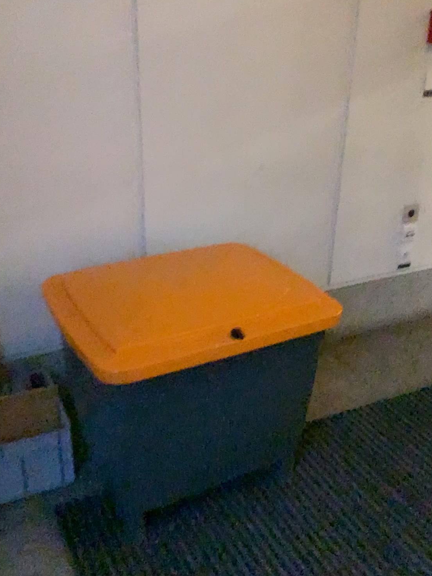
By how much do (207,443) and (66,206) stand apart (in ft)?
3.10

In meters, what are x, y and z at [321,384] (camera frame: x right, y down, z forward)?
(0.45, 0.42, 2.70)

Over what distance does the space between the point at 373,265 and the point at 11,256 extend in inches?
66.3

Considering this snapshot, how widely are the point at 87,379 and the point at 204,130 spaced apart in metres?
1.05

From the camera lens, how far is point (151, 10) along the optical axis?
202 cm

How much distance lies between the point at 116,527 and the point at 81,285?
2.49ft

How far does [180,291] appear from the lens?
6.13 ft

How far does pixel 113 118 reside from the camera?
82.9 inches

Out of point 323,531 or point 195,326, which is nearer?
point 195,326

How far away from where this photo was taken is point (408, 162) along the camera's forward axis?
2.82 meters

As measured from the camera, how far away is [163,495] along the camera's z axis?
1.90 metres

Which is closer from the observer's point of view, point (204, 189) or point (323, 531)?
point (323, 531)

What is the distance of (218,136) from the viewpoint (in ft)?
7.65

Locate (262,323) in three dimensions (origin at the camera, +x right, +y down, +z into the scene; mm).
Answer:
(132, 100, 1769)

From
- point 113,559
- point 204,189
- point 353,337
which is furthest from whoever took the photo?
point 353,337

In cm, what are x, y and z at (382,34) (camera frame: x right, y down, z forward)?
(67, -103, 248)

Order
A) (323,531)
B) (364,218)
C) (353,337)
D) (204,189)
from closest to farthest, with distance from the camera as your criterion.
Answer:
1. (323,531)
2. (204,189)
3. (364,218)
4. (353,337)

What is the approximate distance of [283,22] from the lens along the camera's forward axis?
2262mm

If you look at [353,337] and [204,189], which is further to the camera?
[353,337]

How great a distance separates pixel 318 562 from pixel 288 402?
472 mm

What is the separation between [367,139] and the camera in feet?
8.73

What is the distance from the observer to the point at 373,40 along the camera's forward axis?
8.11ft

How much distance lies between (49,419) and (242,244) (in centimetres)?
101
